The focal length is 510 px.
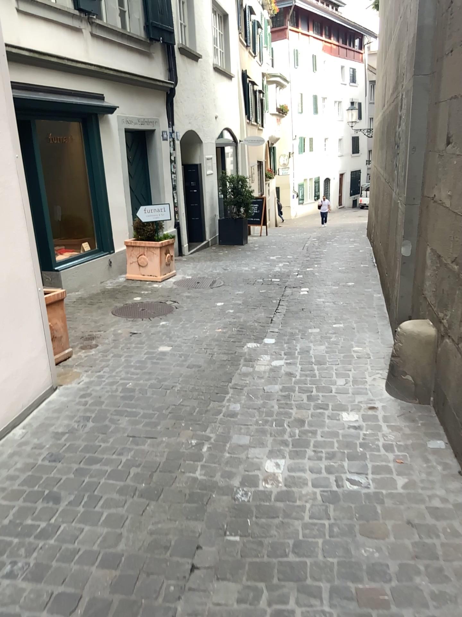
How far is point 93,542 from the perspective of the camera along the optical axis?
2080 mm

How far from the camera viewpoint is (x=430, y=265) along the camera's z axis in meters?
3.48

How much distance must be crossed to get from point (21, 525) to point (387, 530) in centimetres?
153

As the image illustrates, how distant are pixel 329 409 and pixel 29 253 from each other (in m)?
2.07

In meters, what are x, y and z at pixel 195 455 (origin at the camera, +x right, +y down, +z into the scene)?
(-0.19, 0.82, 2.72)

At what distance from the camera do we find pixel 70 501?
2.34m

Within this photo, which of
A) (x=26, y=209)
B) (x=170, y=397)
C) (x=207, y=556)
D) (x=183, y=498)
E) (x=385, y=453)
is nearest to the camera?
(x=207, y=556)

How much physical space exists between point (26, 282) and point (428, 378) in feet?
8.26

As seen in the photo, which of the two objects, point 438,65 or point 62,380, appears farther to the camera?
point 62,380

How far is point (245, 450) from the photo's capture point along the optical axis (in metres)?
2.76

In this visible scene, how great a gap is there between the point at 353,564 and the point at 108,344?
3.00m

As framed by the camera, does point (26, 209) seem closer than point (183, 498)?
No

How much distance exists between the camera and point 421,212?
11.7 feet

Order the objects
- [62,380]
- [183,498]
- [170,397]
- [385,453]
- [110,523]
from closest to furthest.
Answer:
[110,523], [183,498], [385,453], [170,397], [62,380]

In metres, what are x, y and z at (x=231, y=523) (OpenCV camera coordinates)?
(0.00, 0.95, 2.19)

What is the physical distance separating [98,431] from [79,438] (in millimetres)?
121

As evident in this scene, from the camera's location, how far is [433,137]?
3352 millimetres

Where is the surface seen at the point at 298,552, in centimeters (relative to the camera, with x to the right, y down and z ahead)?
(27, 98, 201)

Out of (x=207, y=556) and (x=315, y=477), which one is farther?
(x=315, y=477)

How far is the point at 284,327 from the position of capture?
482 cm

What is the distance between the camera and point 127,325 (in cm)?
498

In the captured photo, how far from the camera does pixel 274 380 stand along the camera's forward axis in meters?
3.64

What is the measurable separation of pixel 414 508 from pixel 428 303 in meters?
1.68
